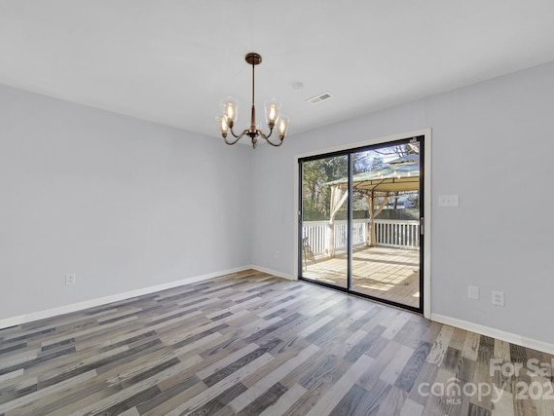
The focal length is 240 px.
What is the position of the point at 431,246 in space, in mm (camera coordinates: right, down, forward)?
(1766, 443, 2691)

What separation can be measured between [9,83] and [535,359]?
5.62m

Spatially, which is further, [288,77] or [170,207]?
[170,207]

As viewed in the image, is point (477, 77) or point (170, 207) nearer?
point (477, 77)

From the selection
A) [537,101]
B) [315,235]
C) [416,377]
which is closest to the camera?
[416,377]

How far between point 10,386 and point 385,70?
12.9ft

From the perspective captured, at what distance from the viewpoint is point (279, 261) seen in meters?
4.37

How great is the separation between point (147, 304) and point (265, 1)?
3.44 metres

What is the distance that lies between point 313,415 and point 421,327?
1.65 meters

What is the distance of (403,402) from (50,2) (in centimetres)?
345

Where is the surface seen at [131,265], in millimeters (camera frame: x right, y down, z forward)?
(-2054, 812, 3364)

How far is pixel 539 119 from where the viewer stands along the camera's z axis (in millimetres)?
2118

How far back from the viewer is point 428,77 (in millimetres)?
2336

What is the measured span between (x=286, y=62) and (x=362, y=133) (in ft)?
5.35

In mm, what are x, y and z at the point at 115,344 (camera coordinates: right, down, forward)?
(-1500, 1264, 2207)

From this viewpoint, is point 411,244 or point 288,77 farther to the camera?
point 411,244

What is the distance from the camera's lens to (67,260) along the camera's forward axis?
2881 millimetres

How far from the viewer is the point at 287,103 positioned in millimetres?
2944

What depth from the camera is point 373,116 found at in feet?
10.5

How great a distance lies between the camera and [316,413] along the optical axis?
1455mm

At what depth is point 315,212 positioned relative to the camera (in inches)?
163

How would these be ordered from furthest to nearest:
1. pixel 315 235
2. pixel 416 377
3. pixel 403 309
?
pixel 315 235 → pixel 403 309 → pixel 416 377

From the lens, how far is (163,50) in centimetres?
198
